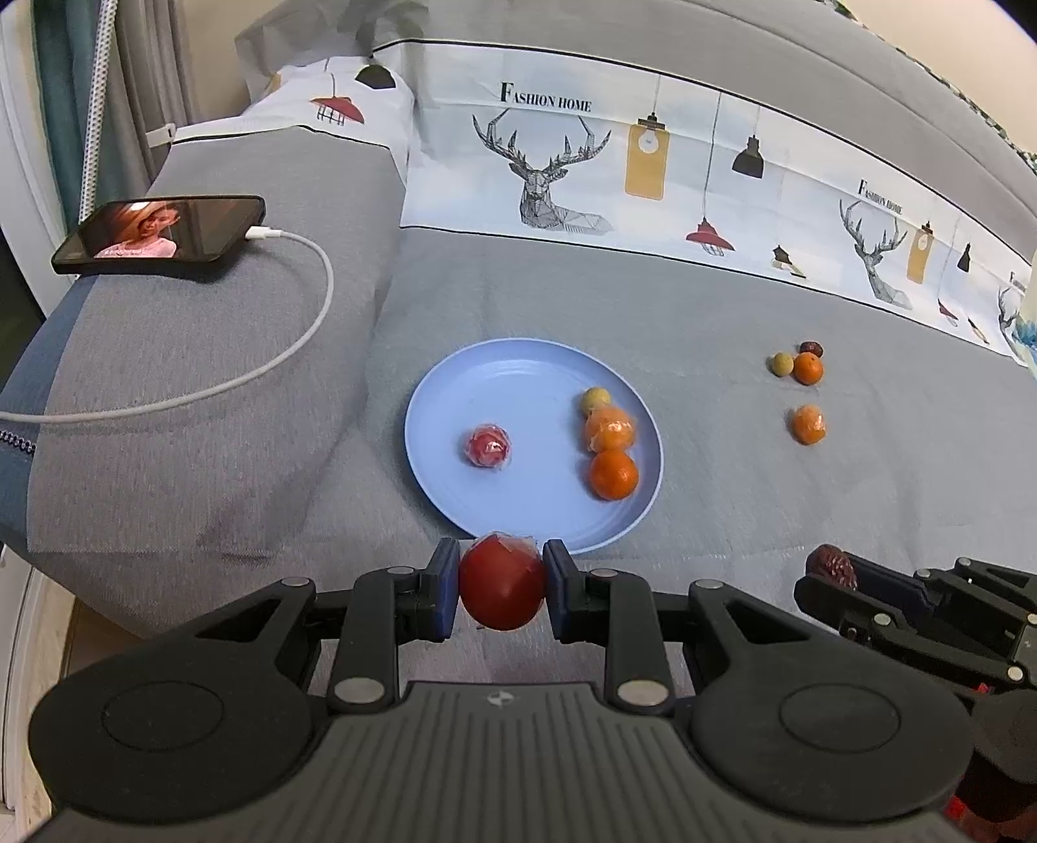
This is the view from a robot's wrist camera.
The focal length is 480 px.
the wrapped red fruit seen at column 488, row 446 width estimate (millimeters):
33
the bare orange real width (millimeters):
39
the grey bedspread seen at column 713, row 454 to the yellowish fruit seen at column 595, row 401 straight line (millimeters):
122
